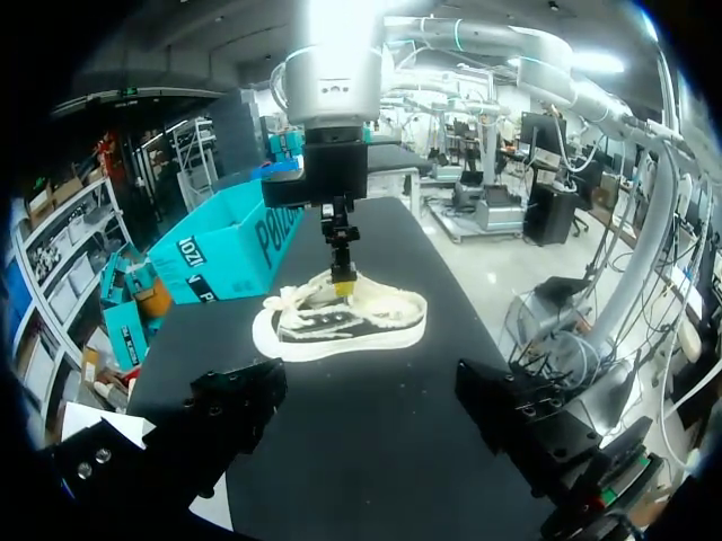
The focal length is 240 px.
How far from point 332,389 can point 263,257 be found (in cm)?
29.8

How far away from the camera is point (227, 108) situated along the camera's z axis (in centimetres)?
125.6

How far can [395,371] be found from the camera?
314 mm

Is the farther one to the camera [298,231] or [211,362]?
[298,231]

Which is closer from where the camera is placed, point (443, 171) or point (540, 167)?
point (540, 167)

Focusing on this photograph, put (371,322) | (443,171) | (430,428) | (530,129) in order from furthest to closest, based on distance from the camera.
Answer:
1. (443,171)
2. (530,129)
3. (371,322)
4. (430,428)

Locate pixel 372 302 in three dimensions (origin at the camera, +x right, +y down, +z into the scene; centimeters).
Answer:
(0.8, 3.8, 34.1)

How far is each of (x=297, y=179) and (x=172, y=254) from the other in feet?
1.183

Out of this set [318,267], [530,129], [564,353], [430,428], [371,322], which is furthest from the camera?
[530,129]

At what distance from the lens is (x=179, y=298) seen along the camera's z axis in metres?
0.434

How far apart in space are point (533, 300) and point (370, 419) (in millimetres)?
977

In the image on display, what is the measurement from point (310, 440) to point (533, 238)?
7.604 feet

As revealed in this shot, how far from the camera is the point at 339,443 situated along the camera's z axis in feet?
0.763

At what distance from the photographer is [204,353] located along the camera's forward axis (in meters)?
0.345

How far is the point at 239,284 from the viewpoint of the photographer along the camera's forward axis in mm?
421

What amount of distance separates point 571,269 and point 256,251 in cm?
225.4

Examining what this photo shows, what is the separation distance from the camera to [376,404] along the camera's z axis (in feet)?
0.902

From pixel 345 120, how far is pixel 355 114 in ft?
0.038

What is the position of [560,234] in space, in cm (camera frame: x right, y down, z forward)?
(184.3, -39.0, 171.0)

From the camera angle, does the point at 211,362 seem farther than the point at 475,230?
No

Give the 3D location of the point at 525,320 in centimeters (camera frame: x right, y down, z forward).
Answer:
(69.1, 19.7, 87.0)

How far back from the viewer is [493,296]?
1.385 m

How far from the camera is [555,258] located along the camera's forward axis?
1.647 m
